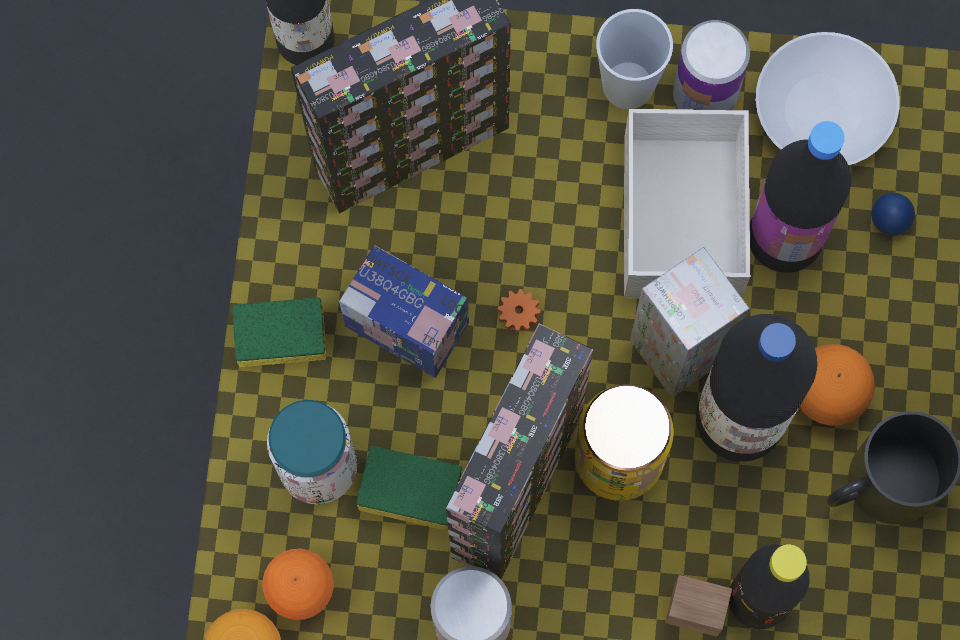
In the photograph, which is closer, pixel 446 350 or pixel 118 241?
pixel 446 350

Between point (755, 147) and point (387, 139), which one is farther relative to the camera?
point (755, 147)

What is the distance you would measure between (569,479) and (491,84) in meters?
0.39

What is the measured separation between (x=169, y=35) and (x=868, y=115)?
1060 millimetres

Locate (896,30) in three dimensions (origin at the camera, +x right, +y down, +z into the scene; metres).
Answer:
(0.542, -0.377, 3.015)

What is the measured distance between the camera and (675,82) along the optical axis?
2.32 m

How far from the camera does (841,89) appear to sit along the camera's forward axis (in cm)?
235.3

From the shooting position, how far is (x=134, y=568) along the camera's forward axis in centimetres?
284.3

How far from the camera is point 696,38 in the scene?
2242 millimetres

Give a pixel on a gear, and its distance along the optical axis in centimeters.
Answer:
[522, 304], 229.0 centimeters

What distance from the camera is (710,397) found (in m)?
2.13

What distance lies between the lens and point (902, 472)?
2253 mm

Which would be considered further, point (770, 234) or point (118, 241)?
point (118, 241)

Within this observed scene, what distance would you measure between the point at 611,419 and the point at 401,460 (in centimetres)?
22.5

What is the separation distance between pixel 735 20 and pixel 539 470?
1.14 meters

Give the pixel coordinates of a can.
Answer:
[711, 67]

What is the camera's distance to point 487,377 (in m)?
2.28

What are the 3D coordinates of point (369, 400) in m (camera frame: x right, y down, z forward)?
(-0.109, 0.079, 2.278)

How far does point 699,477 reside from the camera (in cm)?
225.7
